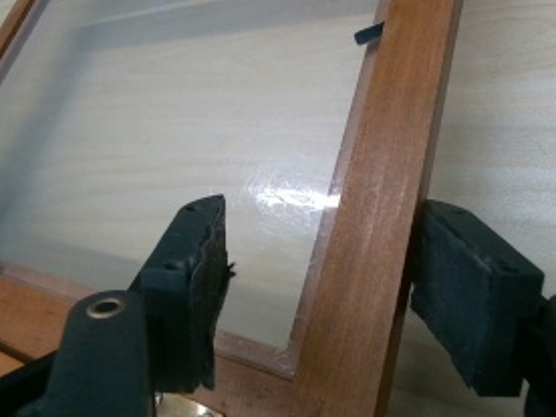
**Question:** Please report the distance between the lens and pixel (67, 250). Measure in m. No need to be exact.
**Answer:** 0.22 meters

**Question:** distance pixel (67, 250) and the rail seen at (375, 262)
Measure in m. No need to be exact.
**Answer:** 0.18 meters

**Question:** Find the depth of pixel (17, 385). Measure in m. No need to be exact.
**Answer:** 0.06 meters

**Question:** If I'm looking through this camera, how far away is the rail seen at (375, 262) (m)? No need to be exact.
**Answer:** 0.08 meters

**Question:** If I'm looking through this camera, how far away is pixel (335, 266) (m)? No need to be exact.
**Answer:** 0.09 meters

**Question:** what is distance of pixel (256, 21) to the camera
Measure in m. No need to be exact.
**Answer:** 0.21 meters

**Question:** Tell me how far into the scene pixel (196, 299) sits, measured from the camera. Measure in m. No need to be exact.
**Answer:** 0.08 meters

